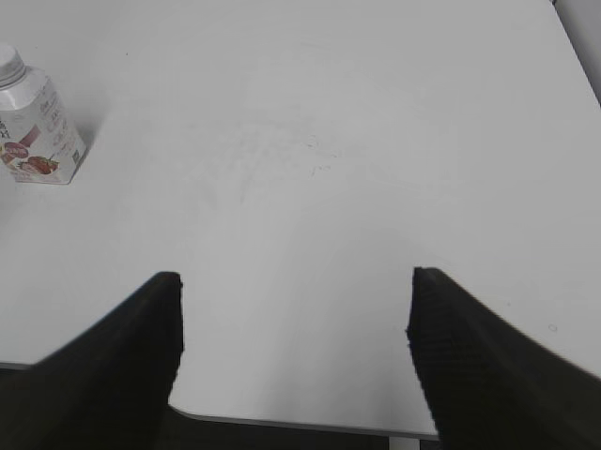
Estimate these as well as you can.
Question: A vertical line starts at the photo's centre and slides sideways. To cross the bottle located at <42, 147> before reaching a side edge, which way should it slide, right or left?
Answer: left

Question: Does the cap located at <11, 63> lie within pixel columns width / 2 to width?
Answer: no

